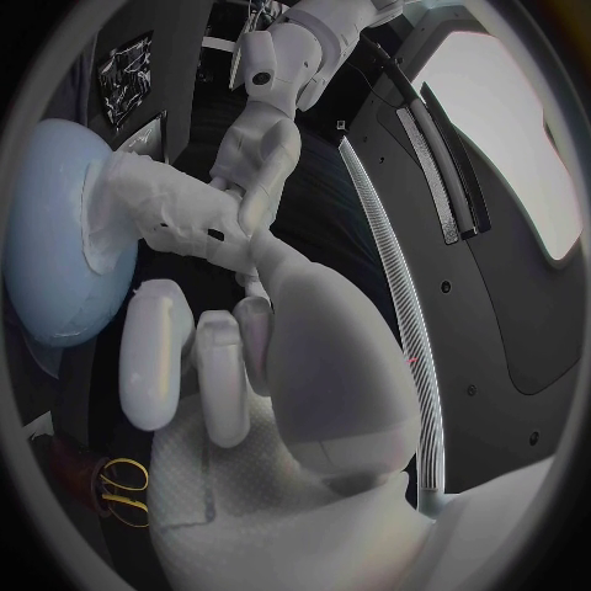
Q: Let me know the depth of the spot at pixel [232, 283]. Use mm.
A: 712 mm
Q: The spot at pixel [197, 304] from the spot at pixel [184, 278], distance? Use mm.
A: 116 mm
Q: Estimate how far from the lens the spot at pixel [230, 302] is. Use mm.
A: 682 mm
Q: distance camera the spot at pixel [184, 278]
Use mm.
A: 619 mm
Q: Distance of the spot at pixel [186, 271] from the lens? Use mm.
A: 636 mm
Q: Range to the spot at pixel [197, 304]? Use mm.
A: 612 mm
